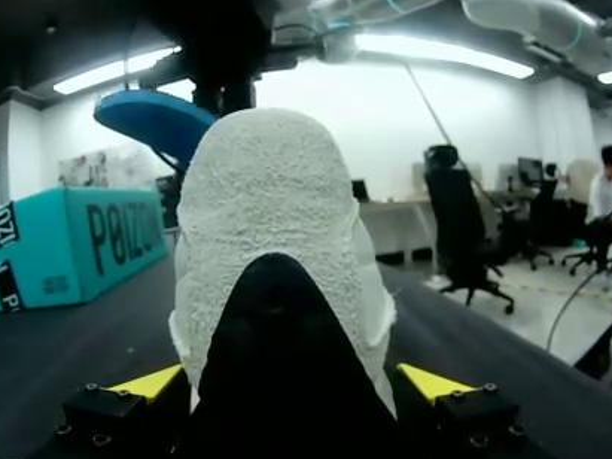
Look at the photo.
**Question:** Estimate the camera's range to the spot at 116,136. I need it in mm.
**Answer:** 2917 millimetres

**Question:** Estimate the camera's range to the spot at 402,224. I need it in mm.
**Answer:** 3470 millimetres

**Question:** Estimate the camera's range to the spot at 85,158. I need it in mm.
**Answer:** 2895 millimetres

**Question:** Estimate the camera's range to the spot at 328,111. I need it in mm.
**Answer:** 3212 millimetres

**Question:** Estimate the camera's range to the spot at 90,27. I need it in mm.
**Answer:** 2309 millimetres

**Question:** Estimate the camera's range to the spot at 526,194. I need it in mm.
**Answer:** 3036 millimetres

